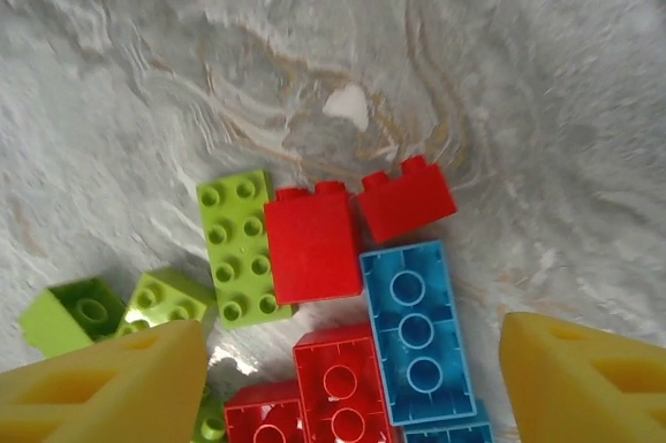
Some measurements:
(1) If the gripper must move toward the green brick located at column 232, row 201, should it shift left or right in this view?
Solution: Left
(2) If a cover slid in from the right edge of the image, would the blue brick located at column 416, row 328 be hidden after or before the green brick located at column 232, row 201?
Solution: Before
